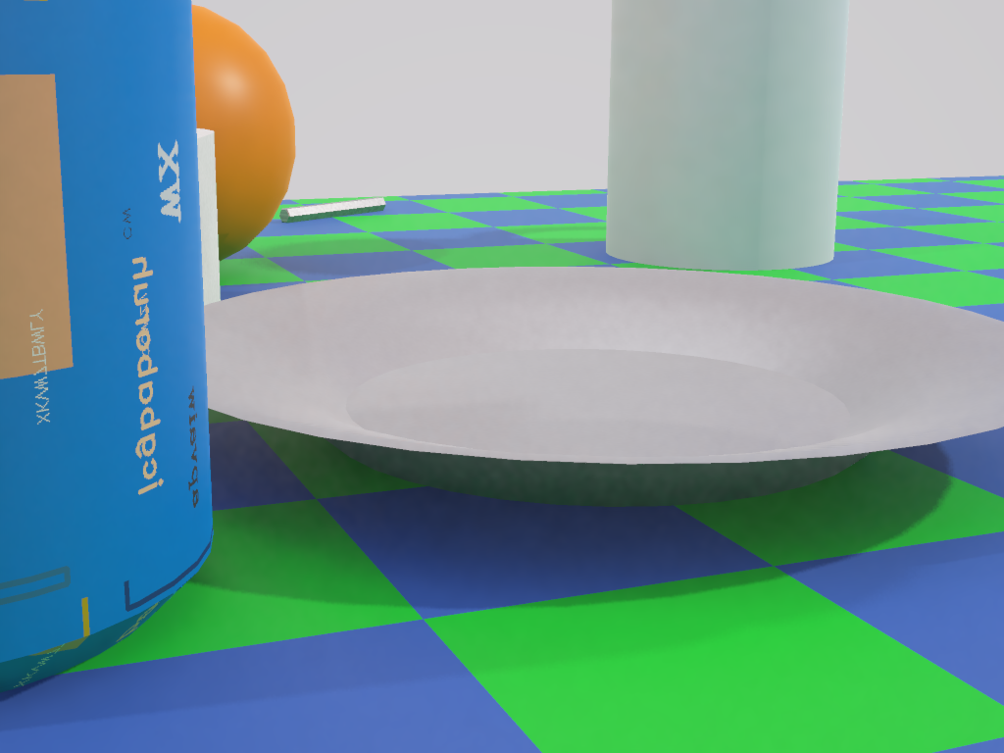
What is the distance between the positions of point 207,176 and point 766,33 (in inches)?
7.07

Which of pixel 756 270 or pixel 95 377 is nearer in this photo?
pixel 95 377

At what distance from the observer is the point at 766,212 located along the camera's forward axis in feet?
1.381

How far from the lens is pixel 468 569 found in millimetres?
181

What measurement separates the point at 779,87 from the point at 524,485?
246mm

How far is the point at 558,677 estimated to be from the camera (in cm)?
15.0

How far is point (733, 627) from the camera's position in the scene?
16.4cm

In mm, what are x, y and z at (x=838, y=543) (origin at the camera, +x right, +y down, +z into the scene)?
(46, 23, 191)

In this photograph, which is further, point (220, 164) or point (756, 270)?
point (756, 270)

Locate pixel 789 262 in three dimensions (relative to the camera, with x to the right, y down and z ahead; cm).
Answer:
(8.7, -3.5, 42.7)

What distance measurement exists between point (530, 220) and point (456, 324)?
9.96 inches

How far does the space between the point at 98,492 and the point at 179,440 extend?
1.4 centimetres

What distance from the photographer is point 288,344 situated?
263 millimetres

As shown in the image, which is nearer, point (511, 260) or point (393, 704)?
point (393, 704)

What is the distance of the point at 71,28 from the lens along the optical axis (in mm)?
133

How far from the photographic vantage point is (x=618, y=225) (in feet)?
1.456

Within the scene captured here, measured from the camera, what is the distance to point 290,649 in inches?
6.17

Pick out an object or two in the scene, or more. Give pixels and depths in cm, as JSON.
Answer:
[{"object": "plate", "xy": [604, 378], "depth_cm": 26.7}]
